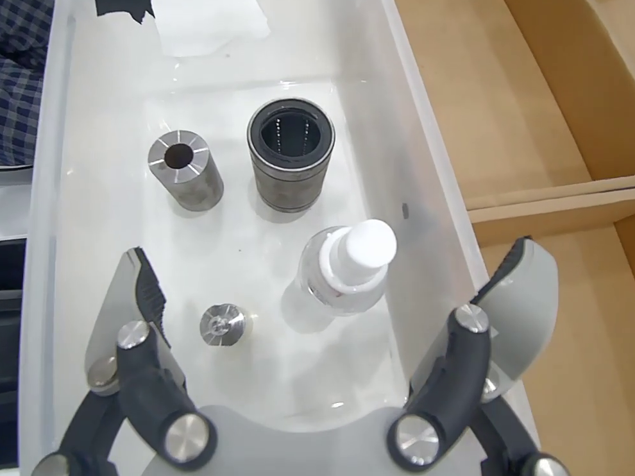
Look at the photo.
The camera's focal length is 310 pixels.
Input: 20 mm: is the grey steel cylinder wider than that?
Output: Yes.
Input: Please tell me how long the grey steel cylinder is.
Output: About 58 mm.
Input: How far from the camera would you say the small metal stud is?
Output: About 166 mm.
